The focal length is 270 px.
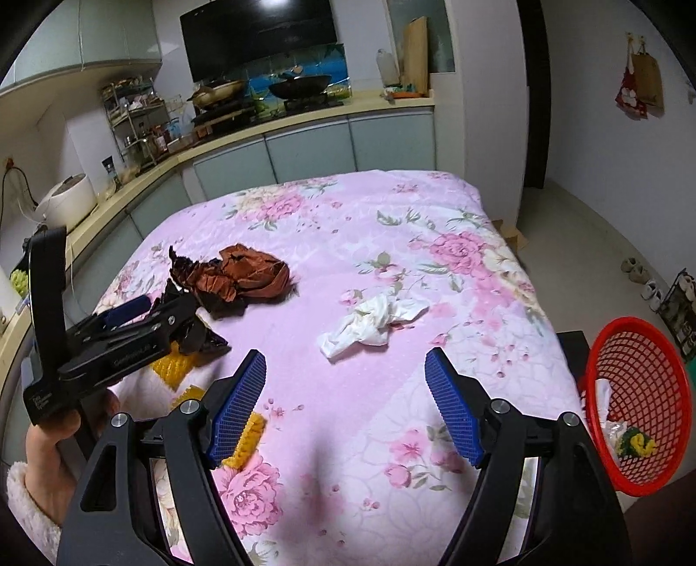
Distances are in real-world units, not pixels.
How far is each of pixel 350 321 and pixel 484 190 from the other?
101.3cm

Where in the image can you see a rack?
(679, 305)

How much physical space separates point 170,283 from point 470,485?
0.957ft

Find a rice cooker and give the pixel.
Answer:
(68, 200)

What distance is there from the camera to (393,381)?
0.610 feet

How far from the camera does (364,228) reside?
0.344 m

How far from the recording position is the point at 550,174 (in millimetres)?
1700

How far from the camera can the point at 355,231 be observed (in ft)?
1.123

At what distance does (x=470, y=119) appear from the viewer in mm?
750

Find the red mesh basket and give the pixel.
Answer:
[640, 418]

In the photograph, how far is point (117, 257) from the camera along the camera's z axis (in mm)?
597

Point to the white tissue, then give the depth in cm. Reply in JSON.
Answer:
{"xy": [374, 322], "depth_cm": 20.6}

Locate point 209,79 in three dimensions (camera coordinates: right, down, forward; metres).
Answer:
(-0.799, -1.204, 1.062)

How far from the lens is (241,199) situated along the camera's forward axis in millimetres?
485

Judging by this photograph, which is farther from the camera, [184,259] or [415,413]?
[184,259]

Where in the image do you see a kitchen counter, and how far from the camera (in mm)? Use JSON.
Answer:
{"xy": [226, 139], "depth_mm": 958}

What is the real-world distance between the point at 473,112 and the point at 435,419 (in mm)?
994

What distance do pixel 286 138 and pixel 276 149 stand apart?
67 millimetres

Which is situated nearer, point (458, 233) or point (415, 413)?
point (415, 413)

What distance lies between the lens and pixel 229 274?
252mm

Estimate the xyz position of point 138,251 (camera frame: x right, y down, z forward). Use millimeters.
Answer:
(-429, -70, 427)

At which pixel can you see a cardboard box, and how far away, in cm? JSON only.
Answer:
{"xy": [513, 235], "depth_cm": 95.9}

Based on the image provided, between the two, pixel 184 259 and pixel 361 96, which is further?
pixel 361 96
